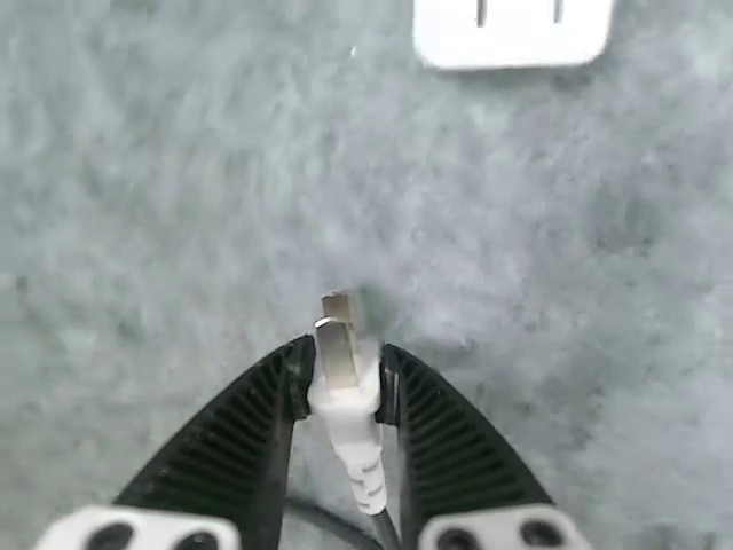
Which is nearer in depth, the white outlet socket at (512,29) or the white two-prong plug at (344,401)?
white outlet socket
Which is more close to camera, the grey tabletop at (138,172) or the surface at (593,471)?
grey tabletop at (138,172)
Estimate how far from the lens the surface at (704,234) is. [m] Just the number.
0.119
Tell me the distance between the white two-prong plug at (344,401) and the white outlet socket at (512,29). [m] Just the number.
0.078
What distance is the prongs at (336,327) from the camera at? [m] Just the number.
0.112
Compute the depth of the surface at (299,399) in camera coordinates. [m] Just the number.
0.108
